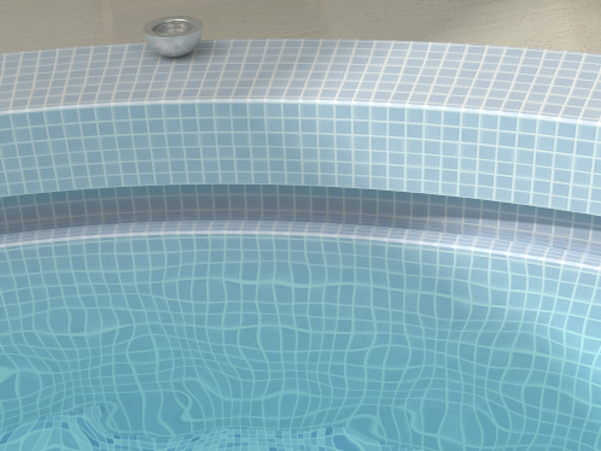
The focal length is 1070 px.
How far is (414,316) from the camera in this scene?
2.16 metres

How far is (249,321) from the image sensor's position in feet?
7.11

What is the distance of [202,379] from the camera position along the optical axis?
6.60 ft

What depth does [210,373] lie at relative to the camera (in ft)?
6.65

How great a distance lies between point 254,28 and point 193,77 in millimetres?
522

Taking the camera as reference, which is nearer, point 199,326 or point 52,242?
point 199,326

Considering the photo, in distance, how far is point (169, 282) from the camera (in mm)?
2297

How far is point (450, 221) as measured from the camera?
8.04ft

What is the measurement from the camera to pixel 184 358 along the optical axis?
6.78 ft

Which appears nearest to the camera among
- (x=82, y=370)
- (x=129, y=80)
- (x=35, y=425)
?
(x=35, y=425)

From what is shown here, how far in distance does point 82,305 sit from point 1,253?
31cm

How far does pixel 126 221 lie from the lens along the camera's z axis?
8.30 ft

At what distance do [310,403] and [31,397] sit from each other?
52 centimetres

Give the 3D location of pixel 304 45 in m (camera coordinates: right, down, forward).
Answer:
(0.01, -0.42, 2.53)

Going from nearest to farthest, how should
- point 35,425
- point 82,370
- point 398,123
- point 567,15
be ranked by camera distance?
point 35,425
point 82,370
point 398,123
point 567,15

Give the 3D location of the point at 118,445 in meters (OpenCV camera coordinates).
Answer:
(-0.32, 0.39, 1.86)

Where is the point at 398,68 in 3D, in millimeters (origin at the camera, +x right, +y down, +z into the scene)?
(216, -347, 2387)

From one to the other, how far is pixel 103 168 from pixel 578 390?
3.66ft

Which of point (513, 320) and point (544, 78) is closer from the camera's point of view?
point (513, 320)

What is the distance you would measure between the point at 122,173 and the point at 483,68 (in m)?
0.83

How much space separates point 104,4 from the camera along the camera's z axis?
10.1ft

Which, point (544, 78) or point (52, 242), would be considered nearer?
point (544, 78)

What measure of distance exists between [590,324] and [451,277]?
1.01 feet
